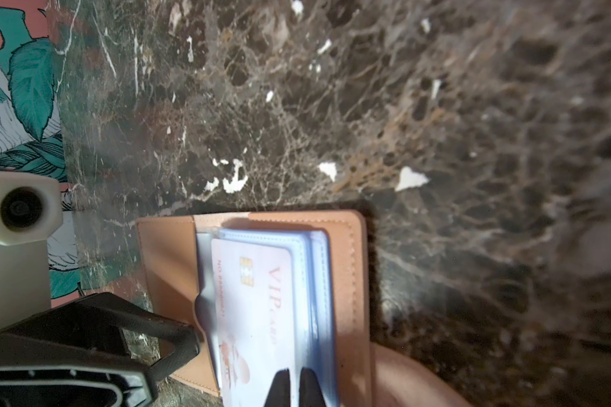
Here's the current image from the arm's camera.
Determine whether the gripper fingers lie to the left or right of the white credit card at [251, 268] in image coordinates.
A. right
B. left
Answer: A. right
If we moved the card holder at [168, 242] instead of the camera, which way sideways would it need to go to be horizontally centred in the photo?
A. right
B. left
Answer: A. right
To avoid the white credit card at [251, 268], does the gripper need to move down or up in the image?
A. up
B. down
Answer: B. down
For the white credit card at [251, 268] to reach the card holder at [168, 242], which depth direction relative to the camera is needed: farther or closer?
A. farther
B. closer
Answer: A. farther
